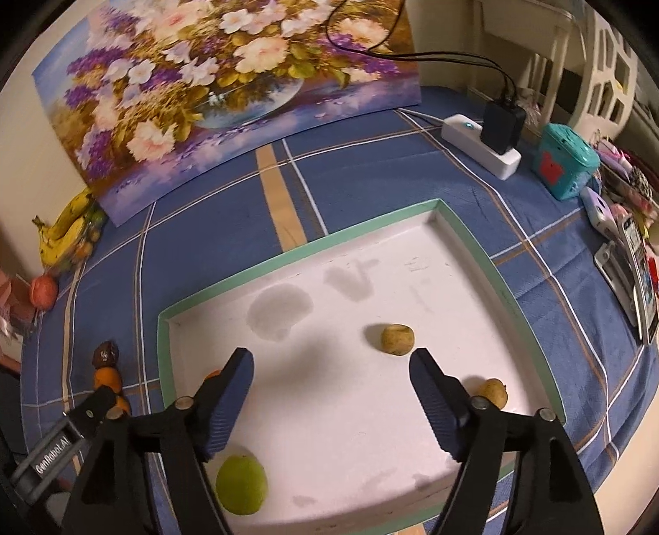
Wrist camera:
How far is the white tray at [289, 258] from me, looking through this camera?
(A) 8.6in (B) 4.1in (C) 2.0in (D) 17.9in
A
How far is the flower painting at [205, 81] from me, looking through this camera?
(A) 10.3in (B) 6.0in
A
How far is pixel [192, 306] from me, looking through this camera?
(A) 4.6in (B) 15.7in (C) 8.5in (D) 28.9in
C
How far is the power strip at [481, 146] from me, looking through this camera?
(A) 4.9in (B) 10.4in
B
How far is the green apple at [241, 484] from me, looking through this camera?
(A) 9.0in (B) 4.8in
B
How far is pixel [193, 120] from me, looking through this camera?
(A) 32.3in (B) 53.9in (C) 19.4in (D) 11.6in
D
